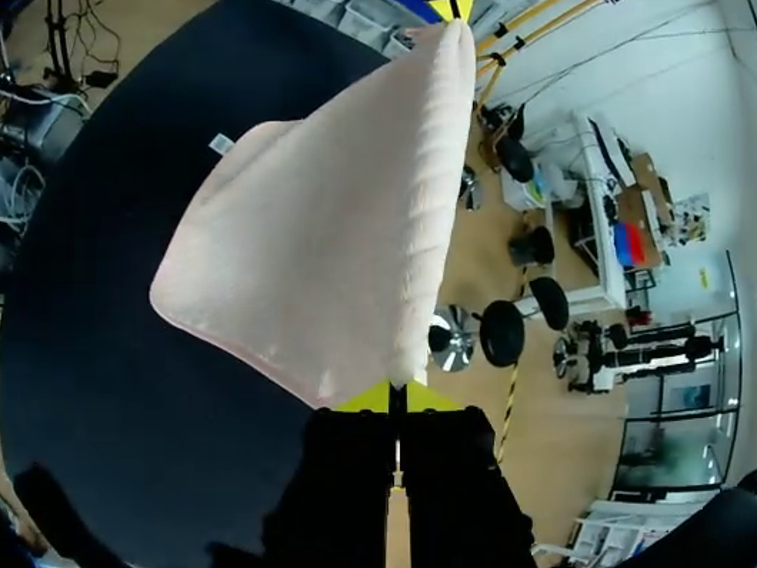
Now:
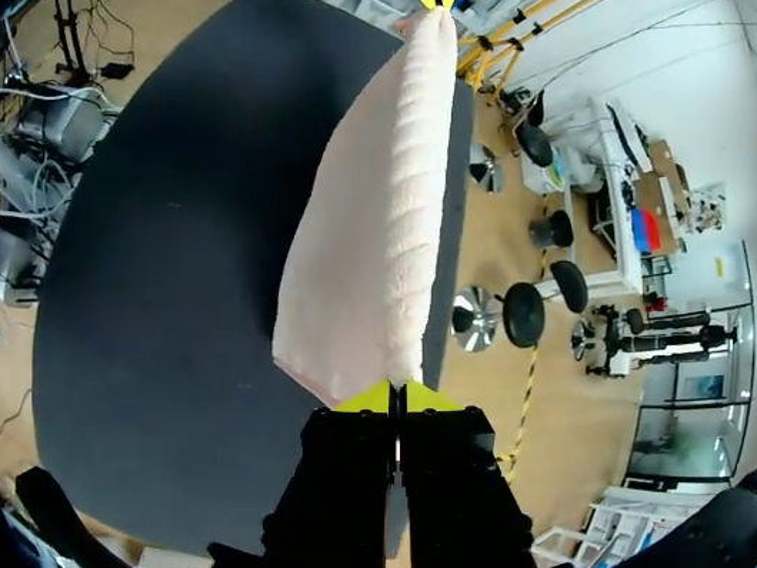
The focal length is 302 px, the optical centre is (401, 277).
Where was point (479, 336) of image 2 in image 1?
[456, 355]
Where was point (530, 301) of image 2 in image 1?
[509, 319]
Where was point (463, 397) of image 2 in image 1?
hidden
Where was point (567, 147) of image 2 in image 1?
[549, 163]
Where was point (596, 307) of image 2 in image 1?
[578, 323]
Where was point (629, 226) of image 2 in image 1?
[611, 240]
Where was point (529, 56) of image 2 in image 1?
[510, 71]
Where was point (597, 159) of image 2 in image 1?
[579, 174]
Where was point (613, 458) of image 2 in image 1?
[599, 473]
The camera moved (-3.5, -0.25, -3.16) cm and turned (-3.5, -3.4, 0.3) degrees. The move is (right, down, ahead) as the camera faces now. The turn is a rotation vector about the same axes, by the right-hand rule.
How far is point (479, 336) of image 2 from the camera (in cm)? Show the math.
Same point in image 1: (456, 355)
Lens distortion: small
With the camera's turn undone = (456, 355) rotated by (3.5, 3.4, -0.3) degrees = (474, 336)
Disparity in x = 474 - 479 = -5 px, too small to triangulate
Depth by eye ≈ 150.6 cm
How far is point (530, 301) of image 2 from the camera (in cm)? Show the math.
Same point in image 1: (509, 319)
Lens distortion: too large to triangulate
Depth by eye ≈ 126.7 cm
